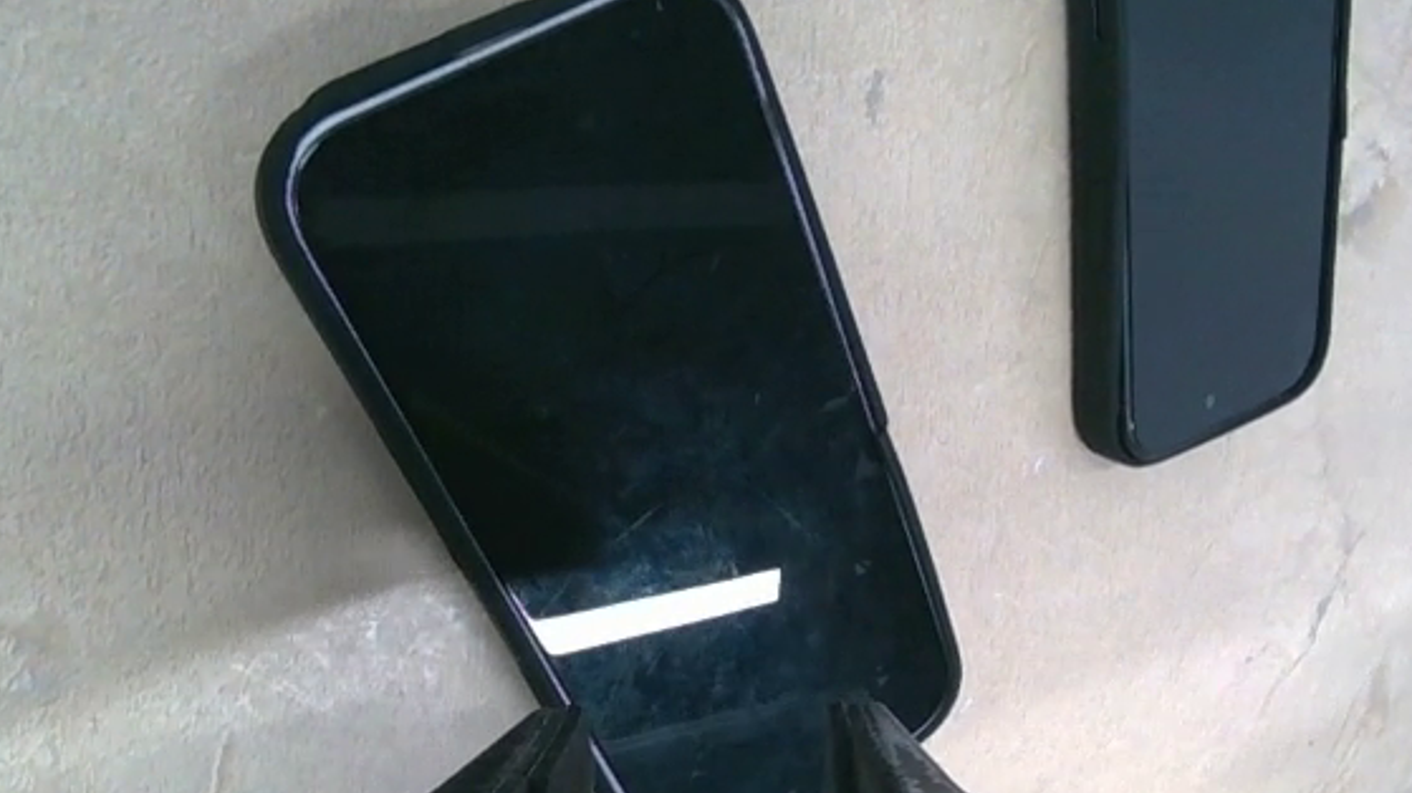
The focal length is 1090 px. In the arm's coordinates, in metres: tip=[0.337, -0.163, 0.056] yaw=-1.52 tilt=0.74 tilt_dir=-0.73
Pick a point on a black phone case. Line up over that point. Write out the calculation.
Black phone case: at (362, 84)
Going straight down, the gripper lands at: (602, 639)
Offset right in the image ≈ -0.029 m
Offset up in the image ≈ 0.082 m
Image right, in the arm's axes = (cos(yaw), sin(yaw)) = (cos(-1.52), sin(-1.52)) = (0.051, -0.999)
Image up, in the arm's axes = (-sin(yaw), cos(yaw)) = (0.999, 0.051)
Move = offset right × image right + offset up × image up = -0.029 × (0.051, -0.999) + 0.082 × (0.999, 0.051) = (0.080, 0.033) m
Target = tip + move = (0.337, -0.163) + (0.080, 0.033) = (0.417, -0.130) m
Distance to move = √(0.080² + 0.033²) = 0.087 m
Lined up to begin with (within 0.02 m)? 0.087 ≥ 0.02, so no
